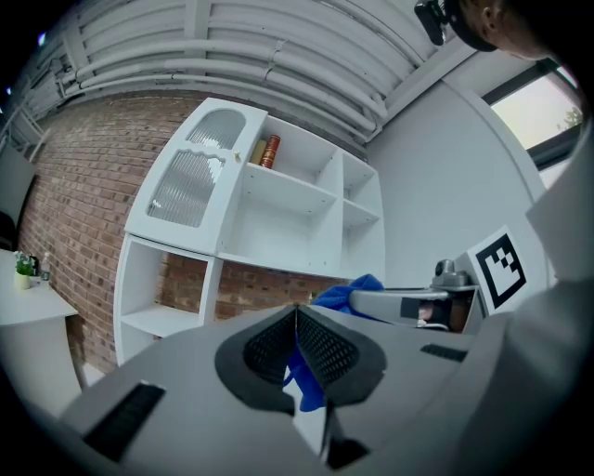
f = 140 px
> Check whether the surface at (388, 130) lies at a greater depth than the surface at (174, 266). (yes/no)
Yes
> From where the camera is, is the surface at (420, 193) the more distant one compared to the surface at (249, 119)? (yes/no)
Yes
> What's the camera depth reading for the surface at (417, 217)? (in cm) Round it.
79
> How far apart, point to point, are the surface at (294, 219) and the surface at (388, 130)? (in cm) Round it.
139
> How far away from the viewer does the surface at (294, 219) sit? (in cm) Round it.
75
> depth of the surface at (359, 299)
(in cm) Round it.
14
